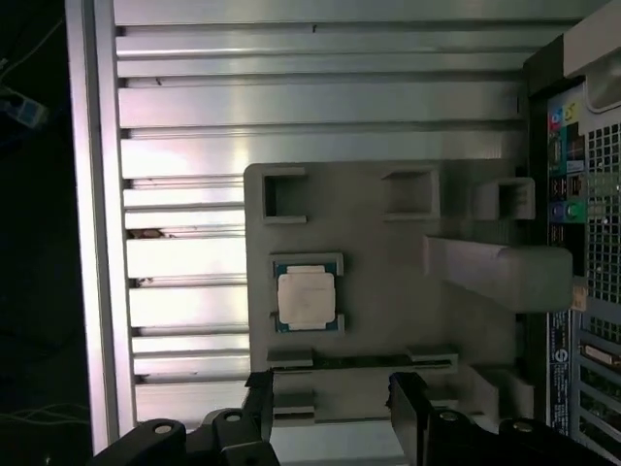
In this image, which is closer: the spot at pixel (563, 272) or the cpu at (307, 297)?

Between the spot at pixel (563, 272) and the cpu at (307, 297), the lens is nearest to the spot at pixel (563, 272).

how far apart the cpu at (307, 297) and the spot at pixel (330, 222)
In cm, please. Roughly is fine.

The distance of the cpu at (307, 297) from the spot at pixel (330, 222) is about 6 cm.

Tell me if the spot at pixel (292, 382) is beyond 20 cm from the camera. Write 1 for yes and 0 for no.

1

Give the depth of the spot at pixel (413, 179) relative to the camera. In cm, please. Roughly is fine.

The depth of the spot at pixel (413, 179) is 30 cm.

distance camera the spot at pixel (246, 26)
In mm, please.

Relative to the camera, the spot at pixel (246, 26) sits at a depth of 300 mm.

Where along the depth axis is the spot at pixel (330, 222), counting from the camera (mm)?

Looking through the camera, the spot at pixel (330, 222) is about 303 mm away.

